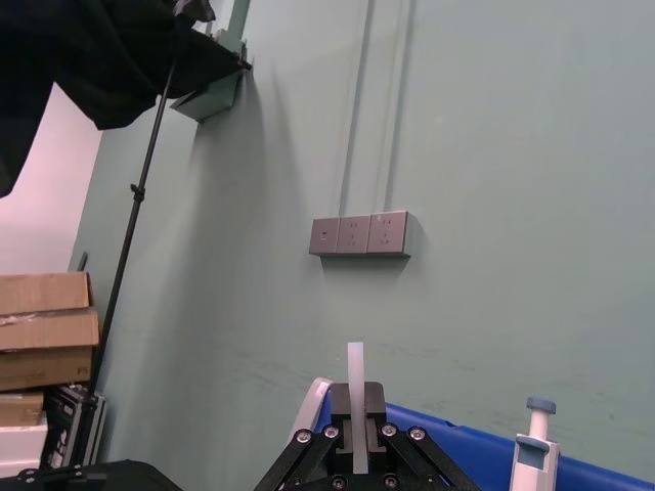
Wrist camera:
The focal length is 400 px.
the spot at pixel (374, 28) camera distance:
1.044 m.
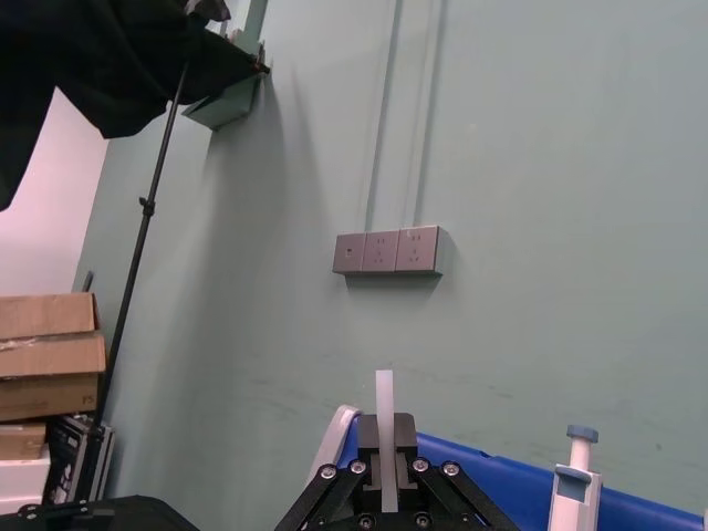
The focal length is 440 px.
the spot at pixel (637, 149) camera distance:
0.650 m.
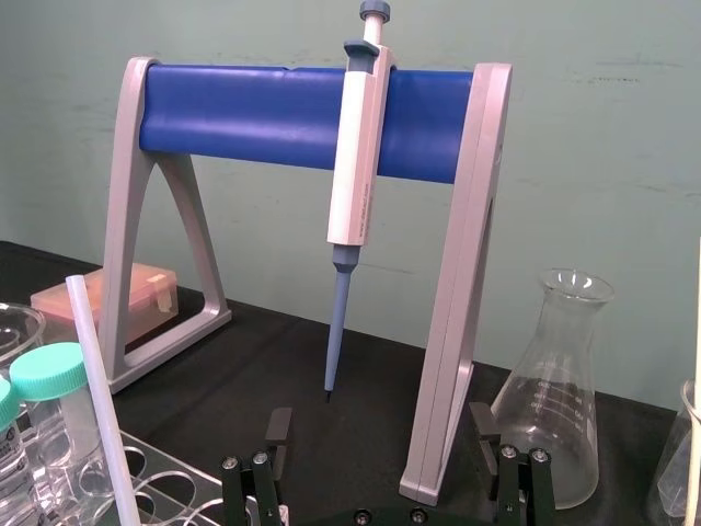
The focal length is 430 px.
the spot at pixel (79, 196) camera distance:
1.047 m.
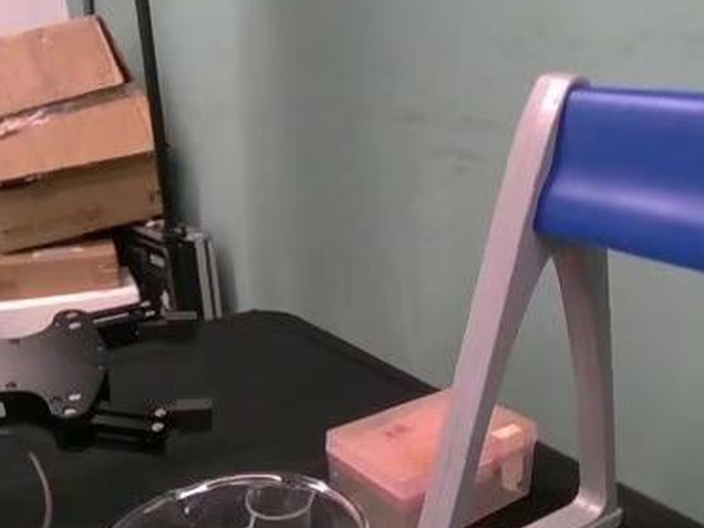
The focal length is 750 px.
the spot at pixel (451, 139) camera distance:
1.023 m.
